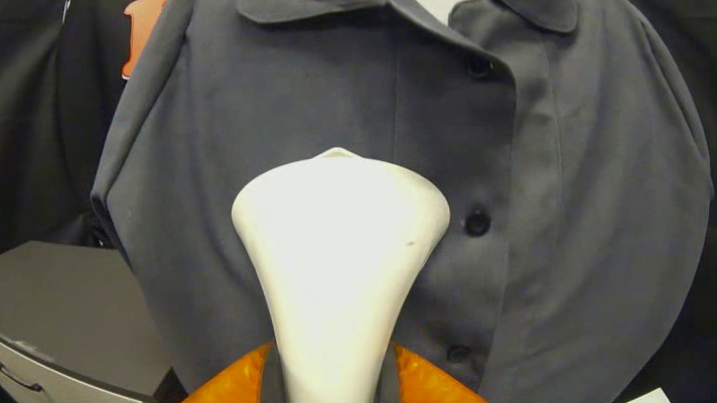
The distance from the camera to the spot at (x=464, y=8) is 16 centimetres.
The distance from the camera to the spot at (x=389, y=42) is 17 centimetres.
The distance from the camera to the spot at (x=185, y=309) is 17 centimetres.
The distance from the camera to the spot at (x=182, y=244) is 17 centimetres.
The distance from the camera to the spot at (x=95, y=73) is 74 centimetres.
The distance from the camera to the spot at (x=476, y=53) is 15 centimetres.
